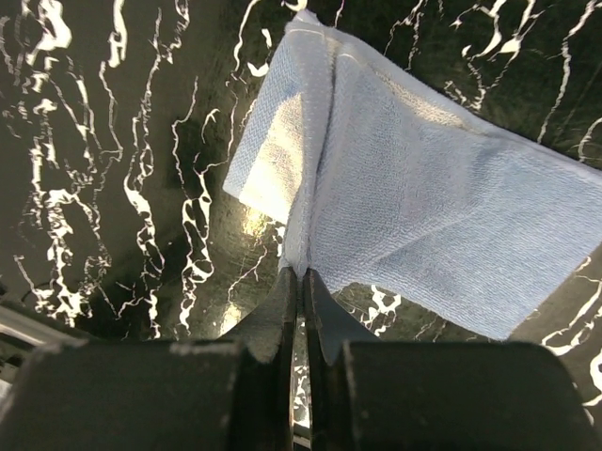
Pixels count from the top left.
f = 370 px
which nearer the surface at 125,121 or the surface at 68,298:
the surface at 125,121
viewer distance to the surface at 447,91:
22.5 cm
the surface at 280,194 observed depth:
26.0 cm
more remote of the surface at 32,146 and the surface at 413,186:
the surface at 32,146
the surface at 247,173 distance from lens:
25.8 cm
